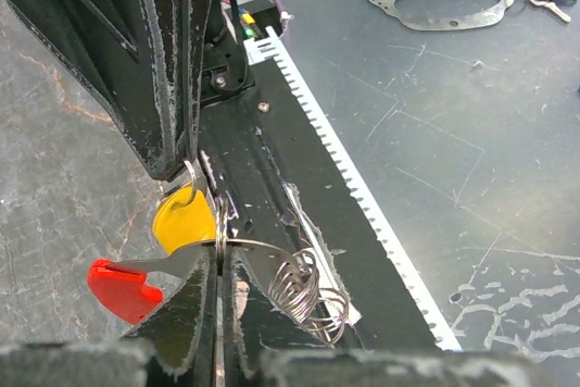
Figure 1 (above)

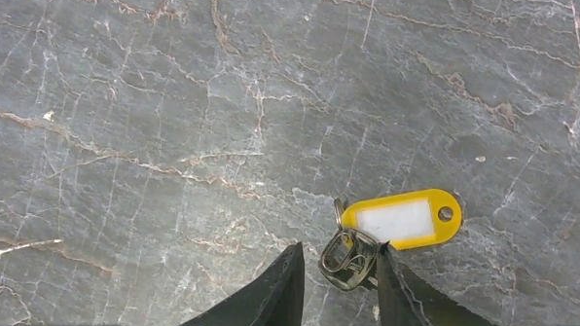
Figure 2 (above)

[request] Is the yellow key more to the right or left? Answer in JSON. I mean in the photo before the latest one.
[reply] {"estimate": "left"}
